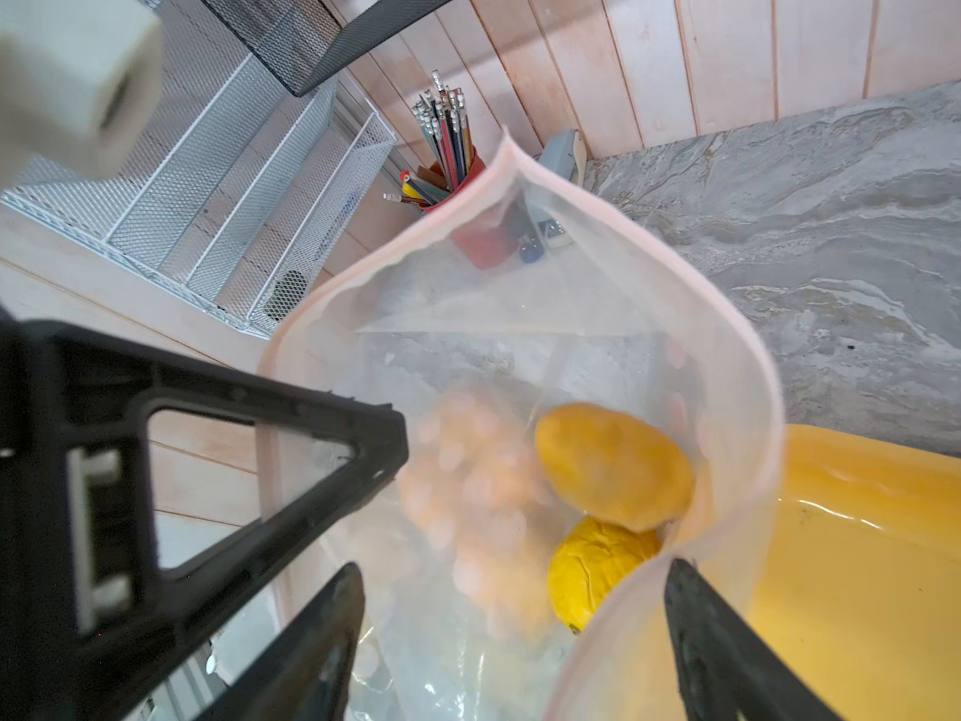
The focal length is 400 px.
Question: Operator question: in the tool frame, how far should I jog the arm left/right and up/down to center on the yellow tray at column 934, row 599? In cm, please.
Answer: right: 22.1 cm; down: 11.5 cm

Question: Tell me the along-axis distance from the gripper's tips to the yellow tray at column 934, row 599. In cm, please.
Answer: approx. 7.7 cm

